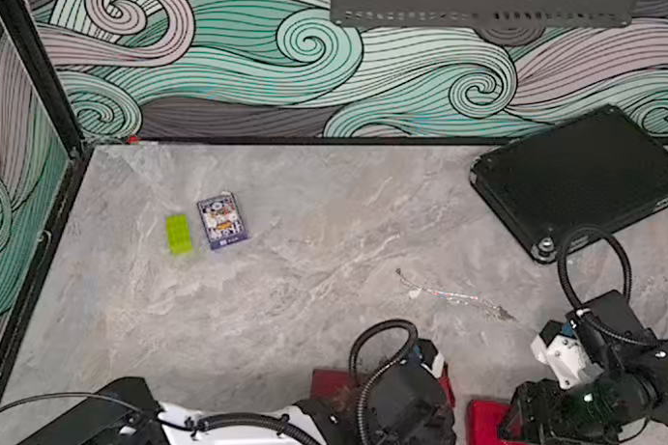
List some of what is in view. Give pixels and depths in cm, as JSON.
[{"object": "green small block", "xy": [180, 236], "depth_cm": 108.7}, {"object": "black flat case", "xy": [561, 207], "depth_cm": 108.4}, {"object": "small card pack", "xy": [222, 220], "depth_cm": 110.4}]
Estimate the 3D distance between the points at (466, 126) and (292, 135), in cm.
31.3
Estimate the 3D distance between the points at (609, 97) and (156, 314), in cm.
82.5
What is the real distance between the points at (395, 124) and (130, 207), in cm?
47.4
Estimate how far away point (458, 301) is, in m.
1.027
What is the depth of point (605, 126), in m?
1.186
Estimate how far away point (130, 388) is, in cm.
49.2
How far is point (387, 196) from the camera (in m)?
1.161
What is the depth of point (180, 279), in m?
1.055
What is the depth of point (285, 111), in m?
1.225
